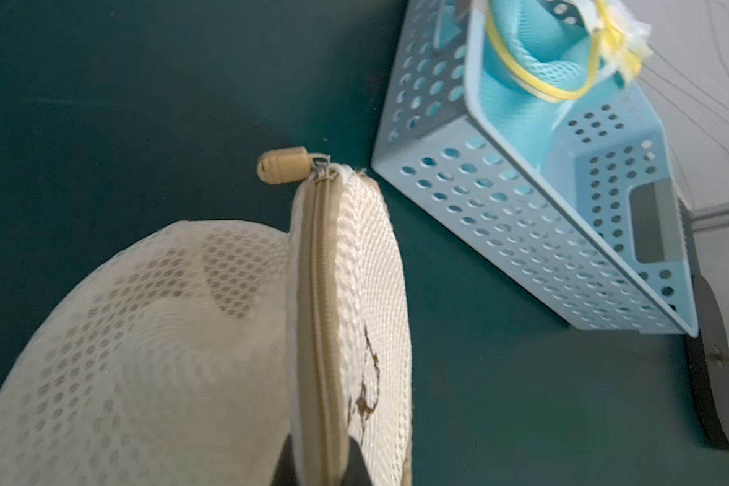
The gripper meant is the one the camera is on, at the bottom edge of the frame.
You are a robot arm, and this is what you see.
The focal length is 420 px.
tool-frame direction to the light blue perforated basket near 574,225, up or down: down
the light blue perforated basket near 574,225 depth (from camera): 24 centimetres
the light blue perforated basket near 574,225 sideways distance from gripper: 15 centimetres to the right
